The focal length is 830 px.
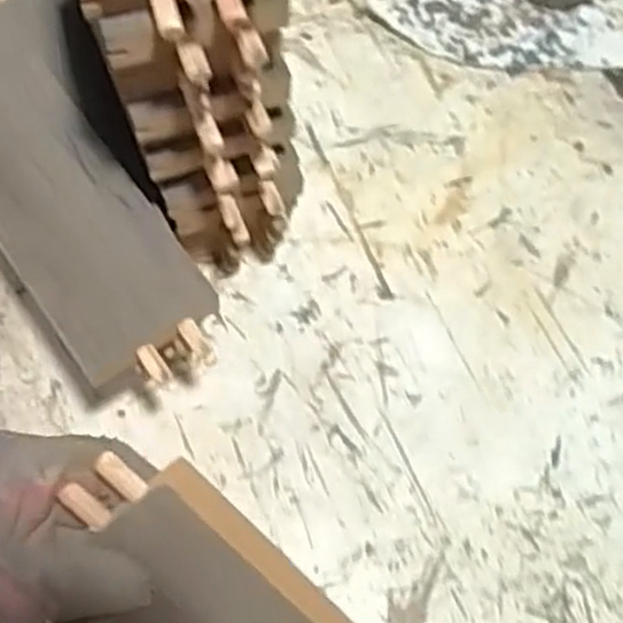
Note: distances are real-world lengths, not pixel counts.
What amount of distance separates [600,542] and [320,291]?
0.616 feet

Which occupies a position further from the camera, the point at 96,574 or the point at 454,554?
the point at 454,554

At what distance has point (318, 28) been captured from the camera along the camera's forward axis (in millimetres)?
520

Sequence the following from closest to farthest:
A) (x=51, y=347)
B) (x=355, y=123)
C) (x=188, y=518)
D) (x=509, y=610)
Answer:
(x=188, y=518) → (x=509, y=610) → (x=51, y=347) → (x=355, y=123)

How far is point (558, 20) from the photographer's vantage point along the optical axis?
1.712 ft

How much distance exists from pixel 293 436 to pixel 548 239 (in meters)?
0.18

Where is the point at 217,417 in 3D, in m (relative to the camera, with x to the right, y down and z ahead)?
(-0.048, 0.053, 0.417)

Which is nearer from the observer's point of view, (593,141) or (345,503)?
(345,503)

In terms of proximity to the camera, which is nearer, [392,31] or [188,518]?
[188,518]

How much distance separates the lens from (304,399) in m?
0.42

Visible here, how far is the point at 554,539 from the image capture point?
401 millimetres

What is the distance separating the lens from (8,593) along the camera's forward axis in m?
0.26

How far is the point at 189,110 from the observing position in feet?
1.04

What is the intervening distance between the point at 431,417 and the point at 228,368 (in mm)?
107

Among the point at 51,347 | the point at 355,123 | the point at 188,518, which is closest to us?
the point at 188,518

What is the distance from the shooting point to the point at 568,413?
1.400 ft

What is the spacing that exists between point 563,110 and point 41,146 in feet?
0.99

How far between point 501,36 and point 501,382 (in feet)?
0.74

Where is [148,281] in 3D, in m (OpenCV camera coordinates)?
(-0.070, -0.013, 0.355)

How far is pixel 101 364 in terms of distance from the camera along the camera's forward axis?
0.35m

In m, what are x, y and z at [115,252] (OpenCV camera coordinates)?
(-0.086, -0.025, 0.361)

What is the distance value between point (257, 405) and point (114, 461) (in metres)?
0.15

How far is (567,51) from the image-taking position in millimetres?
513
